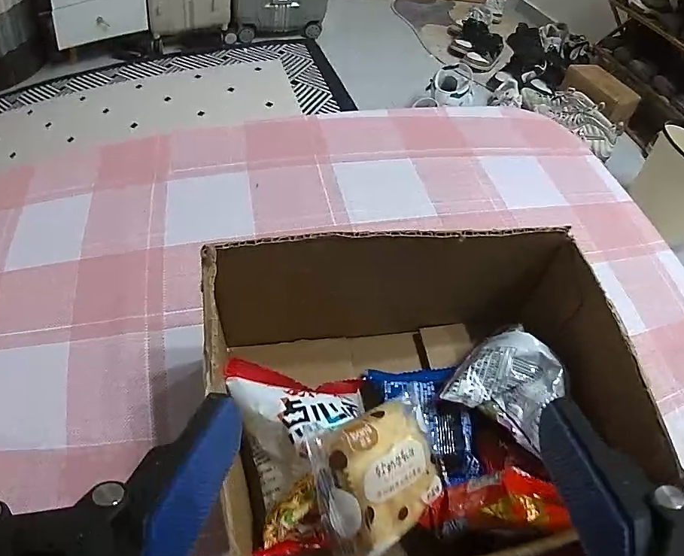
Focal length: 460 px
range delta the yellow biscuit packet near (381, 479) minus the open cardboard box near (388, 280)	-0.083 m
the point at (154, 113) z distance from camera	1.589 m
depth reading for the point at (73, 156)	0.494 m
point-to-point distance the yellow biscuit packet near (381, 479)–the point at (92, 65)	2.284 m
